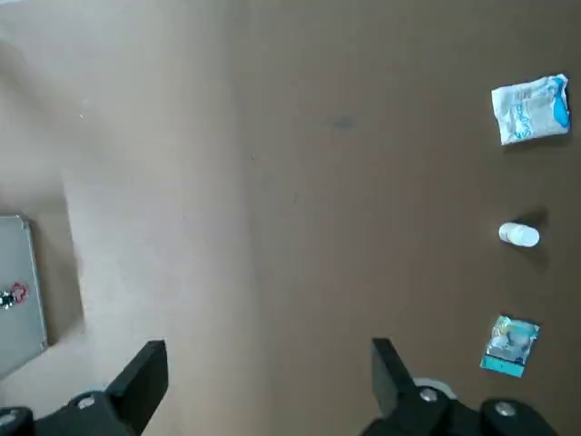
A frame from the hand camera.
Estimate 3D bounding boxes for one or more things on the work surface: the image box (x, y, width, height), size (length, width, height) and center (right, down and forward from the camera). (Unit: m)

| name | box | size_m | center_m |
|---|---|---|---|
| white blue plastic packet | [491, 74, 79, 71] | [0.107, 0.089, 0.017] | [0.380, -0.170, 0.553] |
| white bottle | [498, 223, 42, 24] | [0.031, 0.030, 0.058] | [0.361, 0.025, 0.554] |

